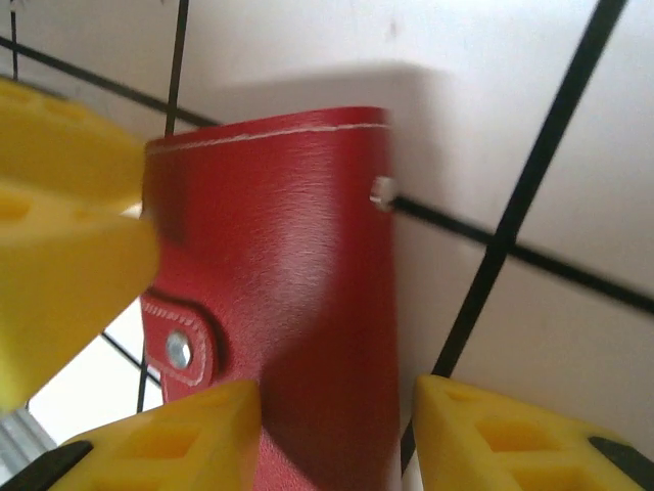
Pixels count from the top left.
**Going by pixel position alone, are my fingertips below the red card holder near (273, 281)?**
yes

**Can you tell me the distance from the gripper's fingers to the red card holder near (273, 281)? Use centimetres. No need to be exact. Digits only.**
3

